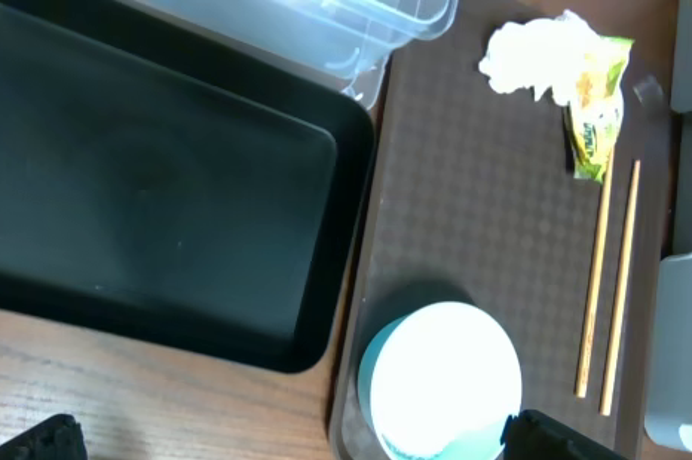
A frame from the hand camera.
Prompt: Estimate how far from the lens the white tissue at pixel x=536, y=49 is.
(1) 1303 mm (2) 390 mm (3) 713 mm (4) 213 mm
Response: 2

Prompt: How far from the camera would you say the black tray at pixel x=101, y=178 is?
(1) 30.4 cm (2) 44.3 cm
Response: 1

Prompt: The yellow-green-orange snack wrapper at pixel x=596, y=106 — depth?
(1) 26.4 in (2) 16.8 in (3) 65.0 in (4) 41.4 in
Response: 2

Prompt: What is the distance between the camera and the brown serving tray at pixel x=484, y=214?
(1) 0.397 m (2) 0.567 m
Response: 1

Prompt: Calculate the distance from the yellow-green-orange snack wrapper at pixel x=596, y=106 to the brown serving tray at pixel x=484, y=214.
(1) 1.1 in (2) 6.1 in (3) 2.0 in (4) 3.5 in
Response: 2

